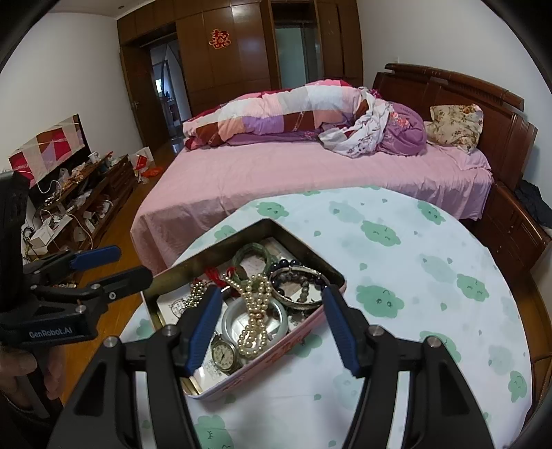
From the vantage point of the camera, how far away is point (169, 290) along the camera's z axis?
25.7cm

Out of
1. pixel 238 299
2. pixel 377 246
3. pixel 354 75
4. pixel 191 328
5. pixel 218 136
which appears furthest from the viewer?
pixel 354 75

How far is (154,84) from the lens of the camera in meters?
2.68

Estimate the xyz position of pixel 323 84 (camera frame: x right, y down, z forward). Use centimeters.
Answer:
(28.0, -77.7, 86.1)

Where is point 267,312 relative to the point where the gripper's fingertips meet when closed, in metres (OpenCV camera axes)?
(-0.003, 0.054, 0.110)

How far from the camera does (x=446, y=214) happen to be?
0.30 metres

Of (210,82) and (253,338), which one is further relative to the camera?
(210,82)

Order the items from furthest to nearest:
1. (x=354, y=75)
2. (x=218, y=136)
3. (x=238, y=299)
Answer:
(x=354, y=75)
(x=218, y=136)
(x=238, y=299)

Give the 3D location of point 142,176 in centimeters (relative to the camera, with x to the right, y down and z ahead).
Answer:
(-157.8, -73.5, 220.7)

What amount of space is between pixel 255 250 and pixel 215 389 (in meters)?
0.20

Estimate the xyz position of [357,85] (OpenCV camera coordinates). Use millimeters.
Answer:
(1376, -2338, 2476)

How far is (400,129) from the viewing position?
823 mm

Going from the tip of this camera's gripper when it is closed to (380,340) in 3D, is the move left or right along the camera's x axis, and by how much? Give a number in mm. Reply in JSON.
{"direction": "right", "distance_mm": 42}

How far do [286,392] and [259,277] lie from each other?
130 mm

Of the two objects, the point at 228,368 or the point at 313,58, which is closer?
the point at 228,368

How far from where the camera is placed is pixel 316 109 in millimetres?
897

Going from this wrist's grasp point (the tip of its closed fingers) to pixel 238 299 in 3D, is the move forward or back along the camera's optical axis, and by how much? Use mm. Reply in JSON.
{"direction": "forward", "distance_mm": 109}

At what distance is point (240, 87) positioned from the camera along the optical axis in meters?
2.49

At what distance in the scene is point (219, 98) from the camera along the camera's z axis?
2593mm

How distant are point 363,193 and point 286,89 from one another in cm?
95.8

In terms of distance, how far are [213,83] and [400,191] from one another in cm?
296.4

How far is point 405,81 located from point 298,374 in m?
2.46

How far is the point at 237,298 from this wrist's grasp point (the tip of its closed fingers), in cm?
12.3

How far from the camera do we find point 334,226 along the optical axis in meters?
0.33

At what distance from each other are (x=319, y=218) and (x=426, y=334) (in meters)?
0.25

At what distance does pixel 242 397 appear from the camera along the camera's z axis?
16.7 cm

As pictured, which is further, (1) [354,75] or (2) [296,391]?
(1) [354,75]
